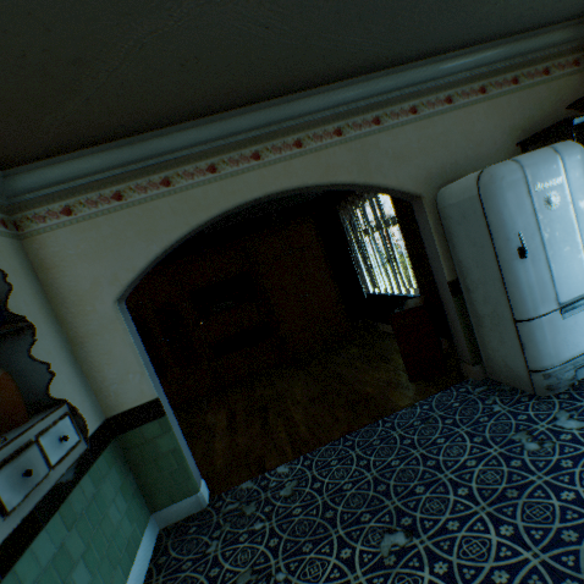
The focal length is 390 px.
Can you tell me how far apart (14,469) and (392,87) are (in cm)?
396

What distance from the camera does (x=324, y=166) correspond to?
3716 mm

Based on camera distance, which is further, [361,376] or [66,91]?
[361,376]

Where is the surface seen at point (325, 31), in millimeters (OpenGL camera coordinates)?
(246, 1732, -2721)

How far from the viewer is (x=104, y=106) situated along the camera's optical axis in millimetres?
2799

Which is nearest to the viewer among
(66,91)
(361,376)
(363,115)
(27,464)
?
(27,464)

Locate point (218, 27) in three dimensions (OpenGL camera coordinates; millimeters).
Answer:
(-394, 1475, -2351)

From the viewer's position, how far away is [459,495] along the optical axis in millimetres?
2452

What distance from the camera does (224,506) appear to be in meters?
3.49

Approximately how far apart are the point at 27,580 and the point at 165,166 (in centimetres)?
292

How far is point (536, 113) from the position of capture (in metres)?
4.03

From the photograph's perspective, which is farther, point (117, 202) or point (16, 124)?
point (117, 202)

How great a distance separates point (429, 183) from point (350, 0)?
6.11 ft

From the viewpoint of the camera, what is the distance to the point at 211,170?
11.7 ft

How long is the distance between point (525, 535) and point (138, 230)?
3520 millimetres

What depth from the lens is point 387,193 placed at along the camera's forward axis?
401cm

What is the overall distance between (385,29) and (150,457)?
13.0 feet

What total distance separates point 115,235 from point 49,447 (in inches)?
79.0

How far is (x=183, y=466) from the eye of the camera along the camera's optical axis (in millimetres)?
3564

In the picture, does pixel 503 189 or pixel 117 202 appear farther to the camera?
pixel 117 202

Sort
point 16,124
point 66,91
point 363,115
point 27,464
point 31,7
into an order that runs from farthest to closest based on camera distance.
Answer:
point 363,115 → point 16,124 → point 66,91 → point 31,7 → point 27,464

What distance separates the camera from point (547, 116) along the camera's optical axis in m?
4.05

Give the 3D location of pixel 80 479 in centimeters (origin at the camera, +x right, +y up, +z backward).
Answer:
(-140, -127, -270)
